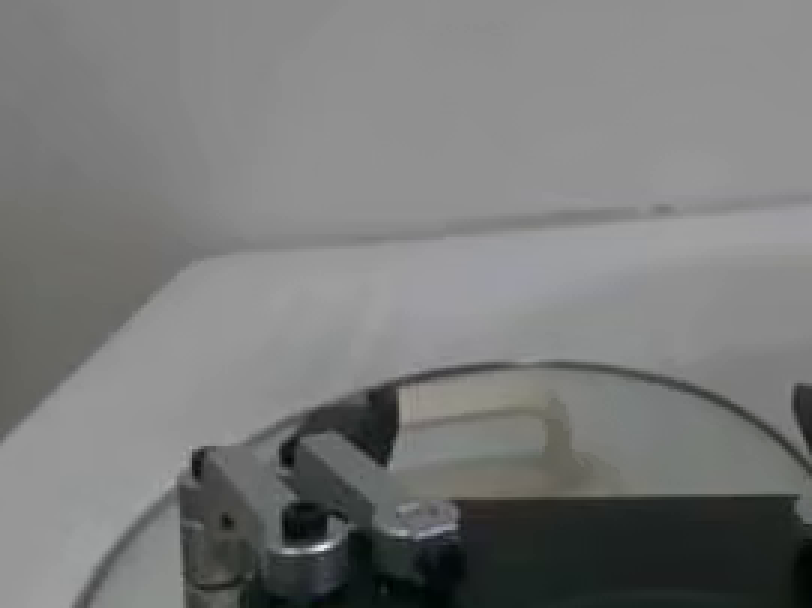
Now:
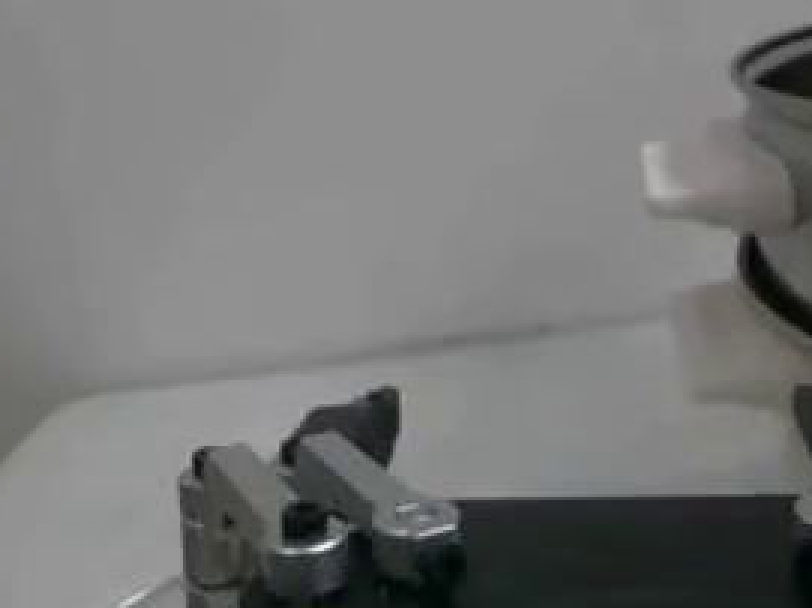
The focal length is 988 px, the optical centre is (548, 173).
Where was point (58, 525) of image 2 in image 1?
[204, 354]
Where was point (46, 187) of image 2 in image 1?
[188, 43]
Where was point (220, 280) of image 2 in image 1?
[349, 143]
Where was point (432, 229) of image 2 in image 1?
[559, 102]
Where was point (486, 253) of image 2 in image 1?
[611, 129]
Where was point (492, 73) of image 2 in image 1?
out of view
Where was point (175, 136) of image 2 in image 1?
out of view
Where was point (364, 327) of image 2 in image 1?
[486, 198]
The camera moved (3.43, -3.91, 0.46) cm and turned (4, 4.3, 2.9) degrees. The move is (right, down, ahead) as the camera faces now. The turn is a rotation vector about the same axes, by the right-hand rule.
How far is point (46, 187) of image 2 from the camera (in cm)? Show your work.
Same point in image 1: (188, 43)
Lens distortion: small
Corrected for the turn = (188, 43) rotated by (-4, -4.3, -2.9) degrees = (99, 130)
Disparity in y = 130 - 187 = -57 px
Pixels from centre = 130 - 173 = -43 px
Depth = (focal length * move down - pixels from centre * move ahead) / disparity = (988 * (-3.91) - (-43) * 0.46) / (-57) = (-3863.08 - (-19.78)) / (-57) = -3843.3 / (-57) = 67.4 cm
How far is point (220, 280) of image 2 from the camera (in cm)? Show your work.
Same point in image 1: (349, 143)
Lens distortion: small
Corrected for the turn = (349, 143) rotated by (-4, -4.3, -2.9) degrees = (271, 224)
Disparity in y = 224 - 280 = -56 px
Pixels from centre = 224 - 173 = 51 px
Depth = (focal length * move down - pixels from centre * move ahead) / disparity = (988 * (-3.91) - 51 * 0.46) / (-56) = (-3863.08 - 23.46) / (-56) = -3886.54 / (-56) = 69.4 cm
